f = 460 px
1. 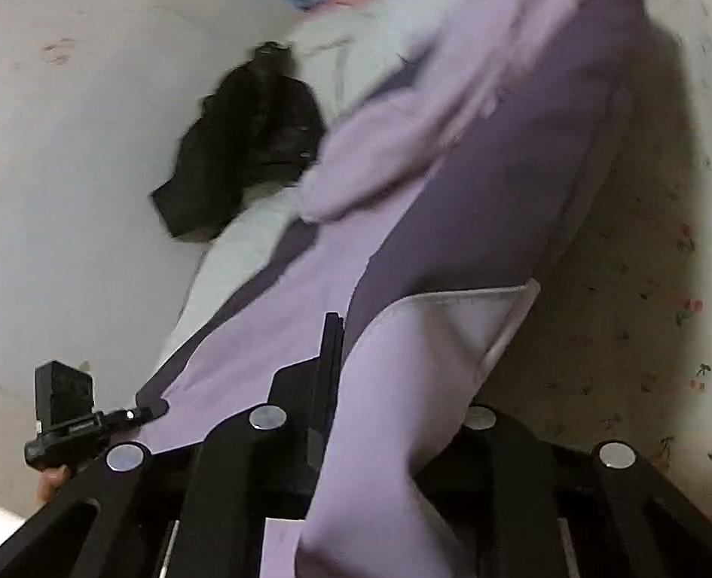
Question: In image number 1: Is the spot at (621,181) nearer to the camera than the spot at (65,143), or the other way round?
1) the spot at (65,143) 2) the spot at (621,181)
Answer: 2) the spot at (621,181)

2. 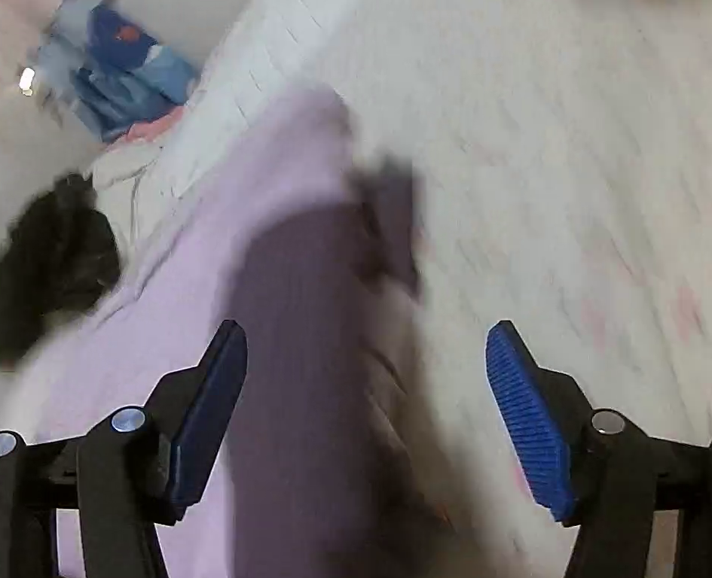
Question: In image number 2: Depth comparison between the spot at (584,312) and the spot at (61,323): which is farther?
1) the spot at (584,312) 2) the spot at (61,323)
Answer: 2) the spot at (61,323)

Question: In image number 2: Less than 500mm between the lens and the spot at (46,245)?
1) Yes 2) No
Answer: 2) No

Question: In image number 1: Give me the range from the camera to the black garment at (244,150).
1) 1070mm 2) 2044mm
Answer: 1) 1070mm

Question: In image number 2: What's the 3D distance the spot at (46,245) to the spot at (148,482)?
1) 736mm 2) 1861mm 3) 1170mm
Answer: 3) 1170mm

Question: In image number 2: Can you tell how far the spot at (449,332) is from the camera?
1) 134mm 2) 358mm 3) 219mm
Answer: 3) 219mm

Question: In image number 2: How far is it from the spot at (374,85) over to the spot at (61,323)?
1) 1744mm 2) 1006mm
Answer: 2) 1006mm

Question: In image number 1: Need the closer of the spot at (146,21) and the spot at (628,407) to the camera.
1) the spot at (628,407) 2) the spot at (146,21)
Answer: 1) the spot at (628,407)

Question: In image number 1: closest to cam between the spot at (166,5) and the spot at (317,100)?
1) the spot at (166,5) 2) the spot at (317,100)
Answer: 2) the spot at (317,100)

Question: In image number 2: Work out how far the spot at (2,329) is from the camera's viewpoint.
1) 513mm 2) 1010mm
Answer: 2) 1010mm

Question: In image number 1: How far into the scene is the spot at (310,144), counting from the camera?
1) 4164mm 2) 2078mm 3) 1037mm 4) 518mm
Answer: 3) 1037mm

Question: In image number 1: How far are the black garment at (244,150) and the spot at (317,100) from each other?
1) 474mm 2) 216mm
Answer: 2) 216mm

